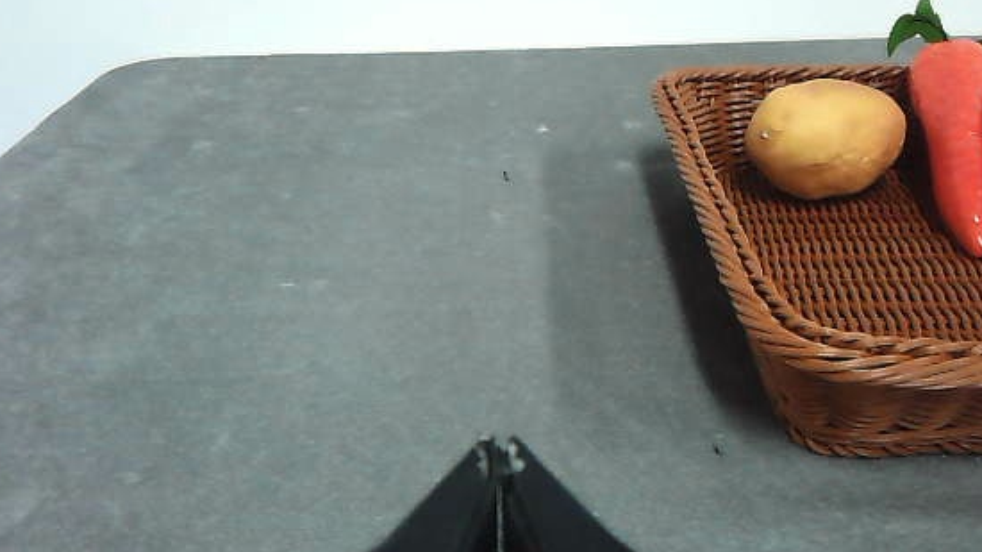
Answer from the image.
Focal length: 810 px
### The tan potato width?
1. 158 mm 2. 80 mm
2

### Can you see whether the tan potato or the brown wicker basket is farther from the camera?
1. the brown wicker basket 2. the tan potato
2

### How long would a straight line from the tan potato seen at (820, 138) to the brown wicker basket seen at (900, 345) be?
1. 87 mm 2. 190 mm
2

